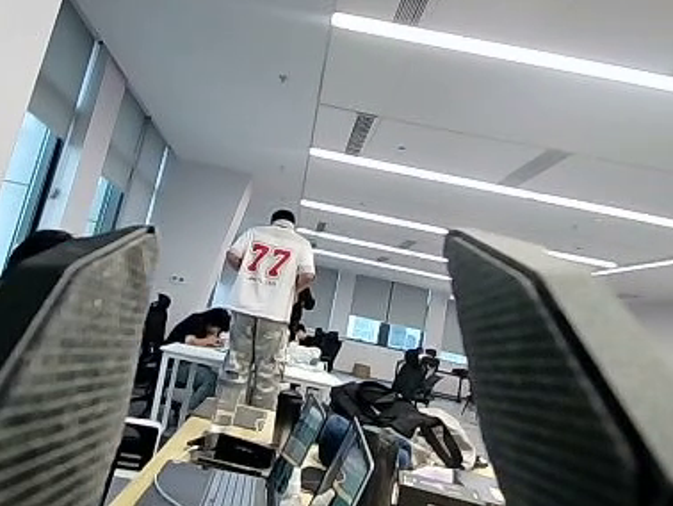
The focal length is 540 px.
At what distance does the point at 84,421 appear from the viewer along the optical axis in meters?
0.071

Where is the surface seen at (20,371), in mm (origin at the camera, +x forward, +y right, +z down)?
(57, -34, 13)

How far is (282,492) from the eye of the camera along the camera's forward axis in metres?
1.089

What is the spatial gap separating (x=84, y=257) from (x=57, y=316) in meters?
0.012

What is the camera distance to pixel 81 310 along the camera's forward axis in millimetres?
69

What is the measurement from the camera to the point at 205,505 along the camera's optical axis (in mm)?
1020

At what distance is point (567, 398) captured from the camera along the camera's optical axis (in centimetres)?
6.6

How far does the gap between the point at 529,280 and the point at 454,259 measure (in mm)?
22

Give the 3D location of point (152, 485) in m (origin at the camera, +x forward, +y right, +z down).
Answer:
(1.071, -0.366, 0.460)

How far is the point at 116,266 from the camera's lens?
0.079m

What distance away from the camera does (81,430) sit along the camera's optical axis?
7.0 centimetres

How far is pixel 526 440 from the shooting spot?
0.076 meters

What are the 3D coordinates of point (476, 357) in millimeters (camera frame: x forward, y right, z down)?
(90, 23, 17)

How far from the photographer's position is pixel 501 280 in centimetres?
8.0
